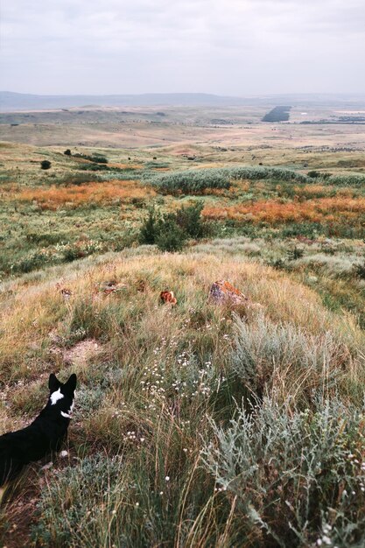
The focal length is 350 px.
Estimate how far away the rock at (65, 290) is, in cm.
559.8
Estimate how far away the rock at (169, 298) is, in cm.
534.2
